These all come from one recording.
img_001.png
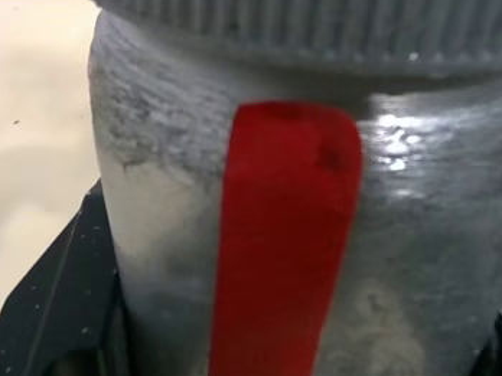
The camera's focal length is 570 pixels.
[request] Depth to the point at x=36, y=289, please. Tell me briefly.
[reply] About 2.5 inches from the camera.
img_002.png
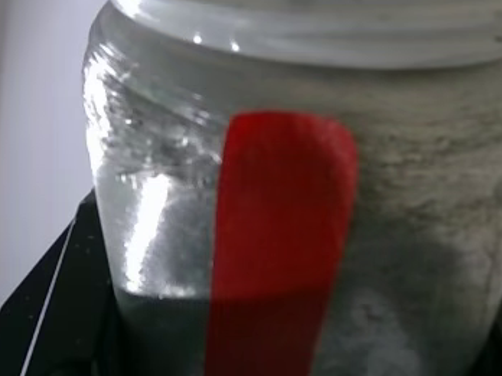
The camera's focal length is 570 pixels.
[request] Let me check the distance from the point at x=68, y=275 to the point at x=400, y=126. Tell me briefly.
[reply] About 1.6 inches.
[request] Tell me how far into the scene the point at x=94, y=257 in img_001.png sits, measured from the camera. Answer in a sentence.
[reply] I'd say 2.7 inches.
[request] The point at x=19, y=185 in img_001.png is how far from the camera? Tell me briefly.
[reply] About 13.4 inches from the camera.
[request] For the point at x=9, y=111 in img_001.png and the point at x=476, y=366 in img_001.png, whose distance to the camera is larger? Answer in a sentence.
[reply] The farther one is the point at x=9, y=111 in img_001.png.
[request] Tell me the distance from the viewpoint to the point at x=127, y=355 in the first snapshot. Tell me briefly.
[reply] Looks like 2.6 inches.
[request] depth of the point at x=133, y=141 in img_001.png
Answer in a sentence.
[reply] That's 2.2 inches.
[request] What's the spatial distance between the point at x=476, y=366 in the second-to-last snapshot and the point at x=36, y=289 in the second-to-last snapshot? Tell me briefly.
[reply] Around 2.0 inches.
